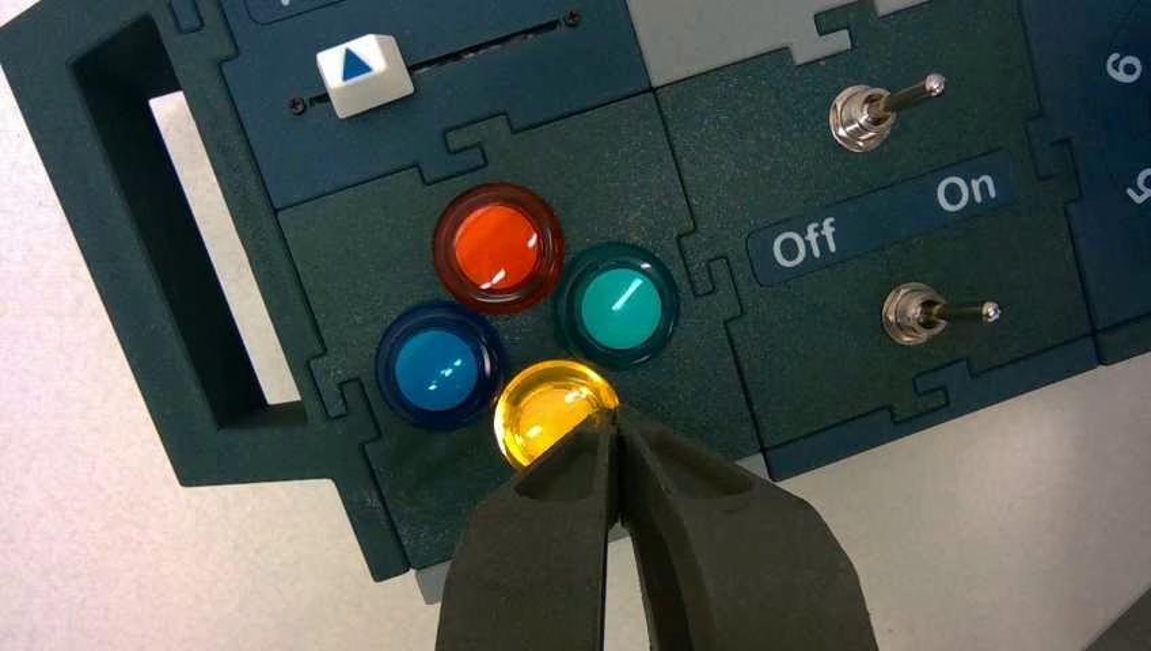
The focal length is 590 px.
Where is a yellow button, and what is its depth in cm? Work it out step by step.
Pixel: (550, 407)
Edges: (497, 437), (596, 371)
Size in pixels = sqrt((596 - 497)^2 + (437 - 371)^2) = 119 px
Actual size: about 3.1 cm
Distance = focal length * actual size / size in pixels = 590 * 3.1 / 119 = 15.4 cm
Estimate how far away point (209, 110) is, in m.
0.142
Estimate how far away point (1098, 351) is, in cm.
16.3
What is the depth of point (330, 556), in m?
0.242
